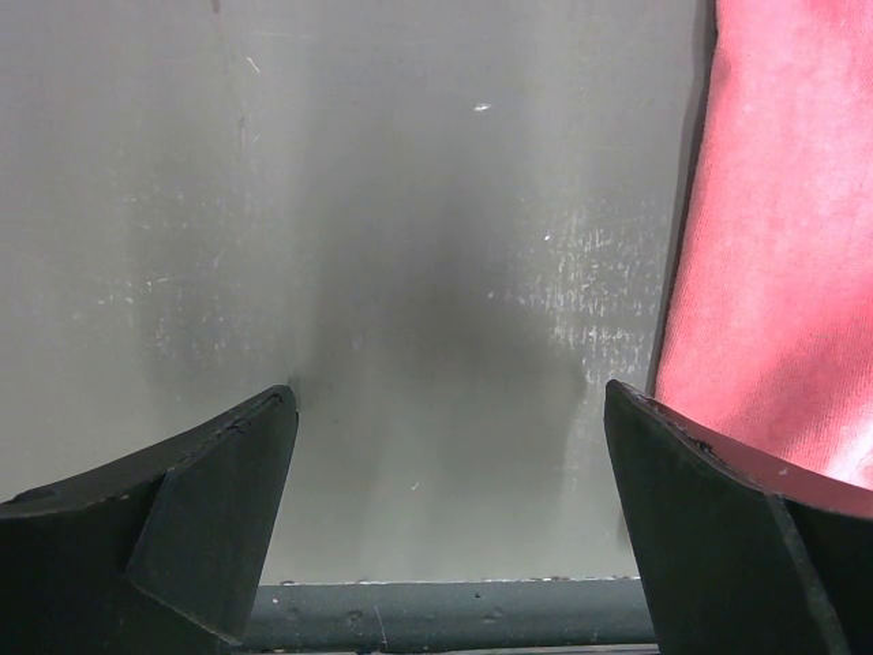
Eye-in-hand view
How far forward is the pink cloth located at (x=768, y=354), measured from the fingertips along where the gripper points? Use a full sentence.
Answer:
The forward distance from the fingertips along the tool axis to the pink cloth located at (x=768, y=354) is 13 mm.
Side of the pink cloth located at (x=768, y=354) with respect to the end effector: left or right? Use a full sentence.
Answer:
In this image, the pink cloth located at (x=768, y=354) sits on the gripper's right.
